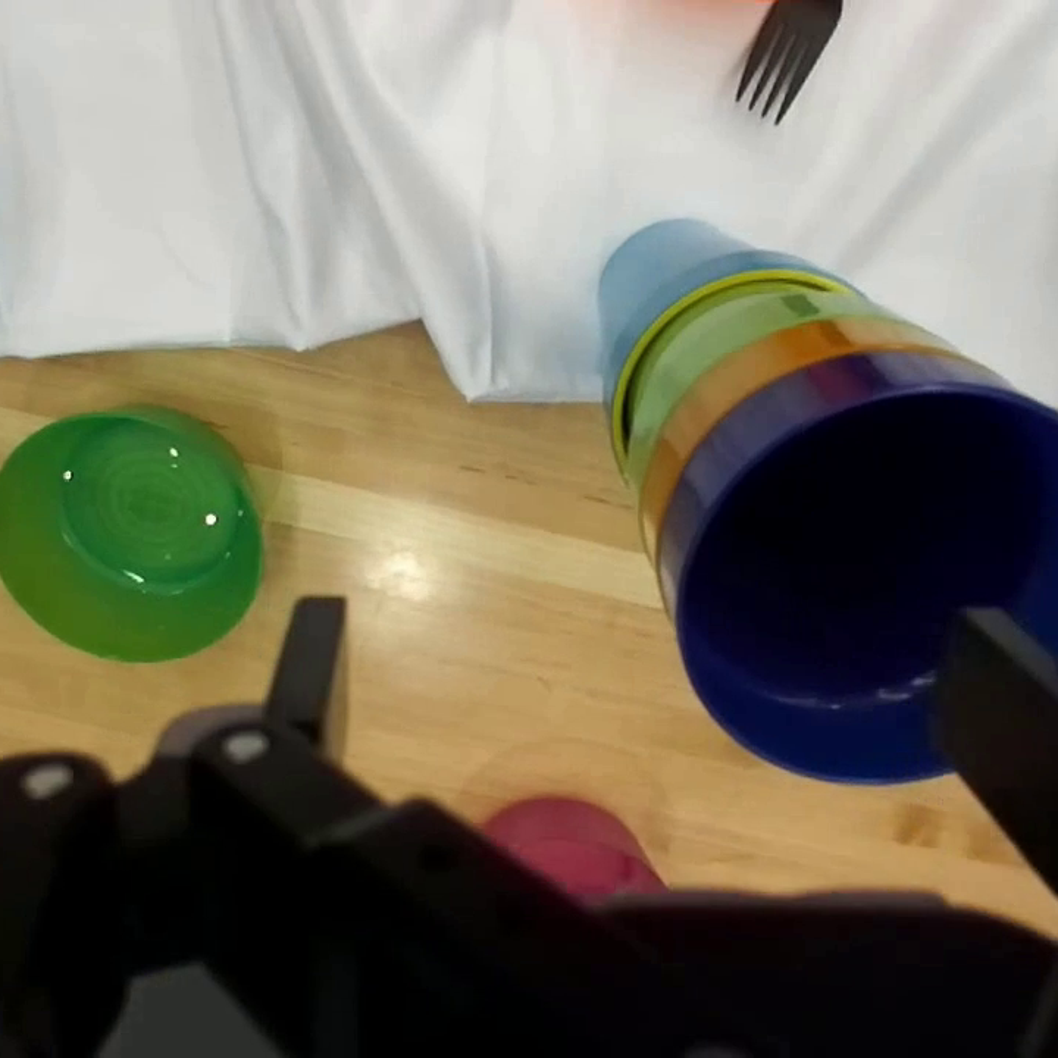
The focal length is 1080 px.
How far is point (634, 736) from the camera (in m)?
0.557
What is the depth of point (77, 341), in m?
0.463
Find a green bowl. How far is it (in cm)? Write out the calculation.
Position in the image: (119, 512)
Edge pixels: (108, 411), (142, 662)
Apparent size = √((142 - 108)² + (662 - 411)²) = 253 px
True size ≈ 11.5 cm
Depth = focal length × true size / apparent size = 1080 × 11.5 / 253 = 49.1 cm
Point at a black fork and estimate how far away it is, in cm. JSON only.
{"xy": [785, 41], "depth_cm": 41.1}
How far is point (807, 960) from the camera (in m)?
0.087
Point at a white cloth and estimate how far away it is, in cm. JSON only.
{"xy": [296, 174], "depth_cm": 41.9}
